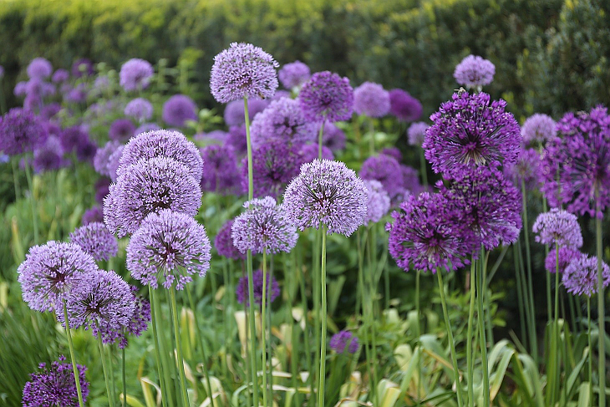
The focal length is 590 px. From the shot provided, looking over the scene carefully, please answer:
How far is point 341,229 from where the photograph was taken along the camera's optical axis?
72.9 inches

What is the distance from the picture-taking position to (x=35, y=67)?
7613 mm

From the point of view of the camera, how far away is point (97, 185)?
5.29 metres

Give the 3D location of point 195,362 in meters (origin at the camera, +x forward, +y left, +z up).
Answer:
(3.21, 0.60, -0.87)

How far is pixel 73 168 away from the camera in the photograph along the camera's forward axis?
745 centimetres

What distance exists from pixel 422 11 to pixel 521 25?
1053mm

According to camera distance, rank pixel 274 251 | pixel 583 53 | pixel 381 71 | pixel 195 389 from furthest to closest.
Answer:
pixel 381 71 > pixel 583 53 > pixel 195 389 > pixel 274 251

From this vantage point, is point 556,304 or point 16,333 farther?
point 16,333

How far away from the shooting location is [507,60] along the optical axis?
4809 millimetres

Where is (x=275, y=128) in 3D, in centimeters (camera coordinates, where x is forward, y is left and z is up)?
(298, 15, 38)

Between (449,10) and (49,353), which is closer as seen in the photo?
(49,353)

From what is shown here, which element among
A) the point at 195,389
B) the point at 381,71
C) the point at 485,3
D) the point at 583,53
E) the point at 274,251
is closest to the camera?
the point at 274,251

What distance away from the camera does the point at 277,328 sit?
180 inches

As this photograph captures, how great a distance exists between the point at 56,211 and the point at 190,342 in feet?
8.99

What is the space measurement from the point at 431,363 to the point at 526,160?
4.76ft

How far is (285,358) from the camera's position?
3656 mm

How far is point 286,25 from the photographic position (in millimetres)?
7320

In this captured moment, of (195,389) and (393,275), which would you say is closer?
(195,389)

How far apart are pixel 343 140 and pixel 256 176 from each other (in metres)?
1.87

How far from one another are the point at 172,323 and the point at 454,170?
3.99 feet

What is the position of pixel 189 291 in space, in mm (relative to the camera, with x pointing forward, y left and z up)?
(2387, 472, -358)

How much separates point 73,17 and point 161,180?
9413 mm

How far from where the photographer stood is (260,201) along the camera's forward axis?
7.11ft
